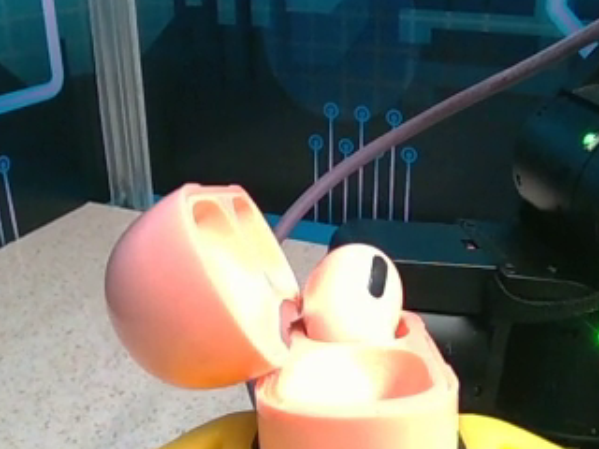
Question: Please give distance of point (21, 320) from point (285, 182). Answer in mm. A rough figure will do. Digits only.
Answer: 330

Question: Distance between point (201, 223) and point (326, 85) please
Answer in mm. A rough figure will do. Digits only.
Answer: 723

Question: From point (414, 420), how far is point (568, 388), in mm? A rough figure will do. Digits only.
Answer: 209

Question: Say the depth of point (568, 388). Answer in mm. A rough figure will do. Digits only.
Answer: 253

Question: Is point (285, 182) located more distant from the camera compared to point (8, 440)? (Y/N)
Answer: Y

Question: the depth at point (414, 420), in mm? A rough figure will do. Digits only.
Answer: 67

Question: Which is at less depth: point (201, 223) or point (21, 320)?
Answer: point (201, 223)

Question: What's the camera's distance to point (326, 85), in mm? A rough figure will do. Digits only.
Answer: 784

